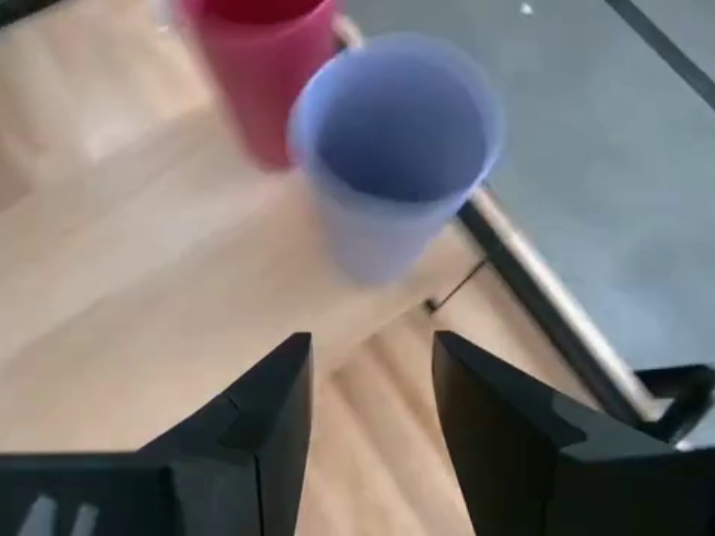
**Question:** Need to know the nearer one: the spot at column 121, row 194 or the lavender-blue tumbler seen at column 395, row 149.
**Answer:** lavender-blue tumbler seen at column 395, row 149

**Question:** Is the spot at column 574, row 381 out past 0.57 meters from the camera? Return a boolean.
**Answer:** False

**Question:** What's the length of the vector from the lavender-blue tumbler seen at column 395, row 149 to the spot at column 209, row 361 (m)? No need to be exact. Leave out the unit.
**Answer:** 0.16

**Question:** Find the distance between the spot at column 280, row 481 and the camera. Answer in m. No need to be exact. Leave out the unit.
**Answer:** 0.07

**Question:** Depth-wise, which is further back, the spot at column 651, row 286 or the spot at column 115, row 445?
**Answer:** spot at column 651, row 286

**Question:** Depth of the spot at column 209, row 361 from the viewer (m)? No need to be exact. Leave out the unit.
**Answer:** 0.28

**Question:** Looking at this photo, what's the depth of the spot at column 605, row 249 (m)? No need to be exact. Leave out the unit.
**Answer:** 1.43

